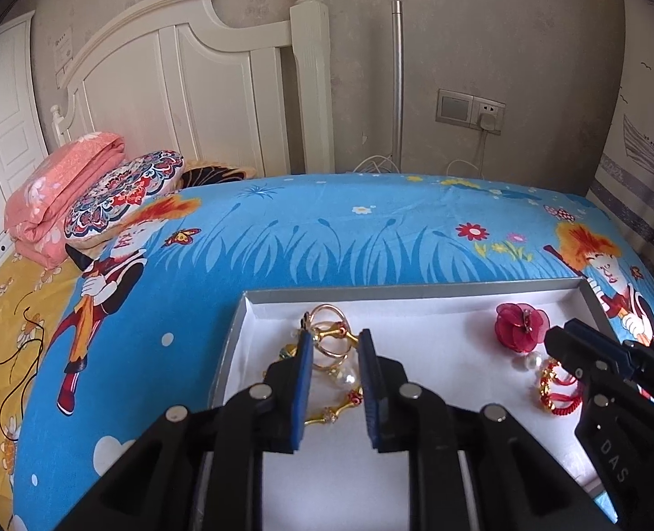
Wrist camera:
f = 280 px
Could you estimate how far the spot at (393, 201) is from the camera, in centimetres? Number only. 31.8
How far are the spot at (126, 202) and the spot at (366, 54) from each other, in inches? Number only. 24.6
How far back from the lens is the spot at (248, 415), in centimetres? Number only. 6.6
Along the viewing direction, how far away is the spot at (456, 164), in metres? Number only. 0.632
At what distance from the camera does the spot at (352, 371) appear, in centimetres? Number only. 16.2
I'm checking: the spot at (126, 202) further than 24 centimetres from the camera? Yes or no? Yes.
